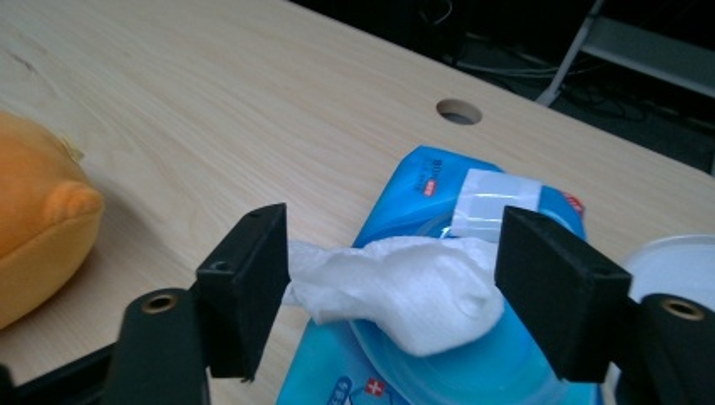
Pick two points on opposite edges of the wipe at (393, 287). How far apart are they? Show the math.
Real size ≈ 4.3 cm
Edges: (393, 238), (393, 340)
Size in the image = 340 − 238 = 102 px
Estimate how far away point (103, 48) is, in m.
0.413
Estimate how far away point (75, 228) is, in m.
0.183
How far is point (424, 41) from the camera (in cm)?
168.0
